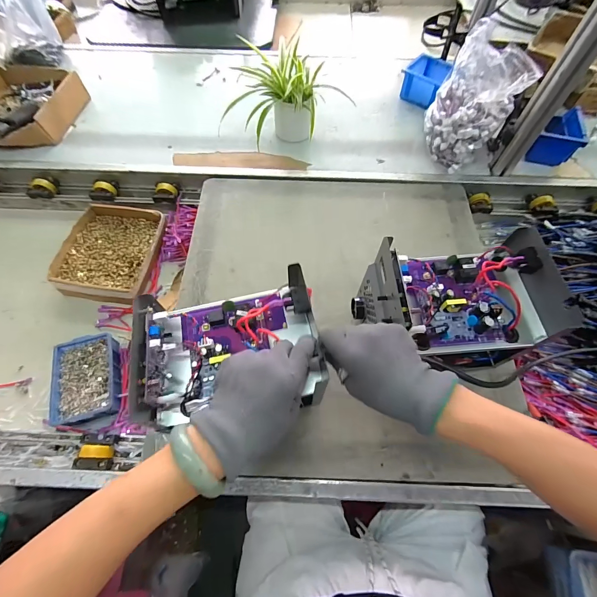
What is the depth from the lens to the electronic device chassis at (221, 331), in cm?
38.9
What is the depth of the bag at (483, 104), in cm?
68.9
